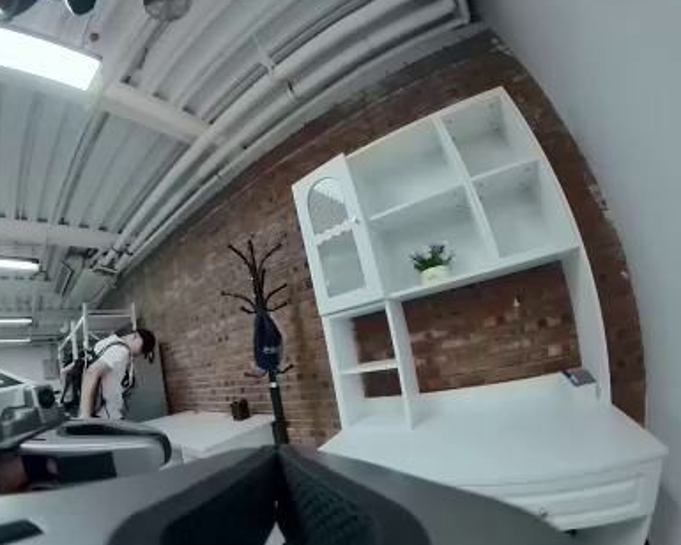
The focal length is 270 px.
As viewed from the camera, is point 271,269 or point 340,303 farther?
point 271,269

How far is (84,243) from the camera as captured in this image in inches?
89.07

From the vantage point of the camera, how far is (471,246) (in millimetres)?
1153

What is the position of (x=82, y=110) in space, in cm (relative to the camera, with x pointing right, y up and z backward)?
(-166.2, 122.6, -119.6)

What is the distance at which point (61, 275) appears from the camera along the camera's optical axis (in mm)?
2451

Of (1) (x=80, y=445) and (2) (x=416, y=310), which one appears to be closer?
(1) (x=80, y=445)

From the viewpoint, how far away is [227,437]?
114.5cm

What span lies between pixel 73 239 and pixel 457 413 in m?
3.81

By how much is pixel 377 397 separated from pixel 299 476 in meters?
1.28

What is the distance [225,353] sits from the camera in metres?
1.85

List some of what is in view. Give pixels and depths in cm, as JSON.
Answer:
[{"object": "white arch-paned cabinet door", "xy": [335, 232], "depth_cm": 116.6}]

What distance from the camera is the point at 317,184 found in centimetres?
124.8

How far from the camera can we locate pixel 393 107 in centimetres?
149.1

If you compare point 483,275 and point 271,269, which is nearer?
point 483,275

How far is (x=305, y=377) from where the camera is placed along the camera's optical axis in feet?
4.96

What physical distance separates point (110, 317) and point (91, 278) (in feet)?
3.26

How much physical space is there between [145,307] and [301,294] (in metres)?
2.23

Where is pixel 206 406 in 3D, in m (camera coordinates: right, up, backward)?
(-1.114, -1.132, -1.885)
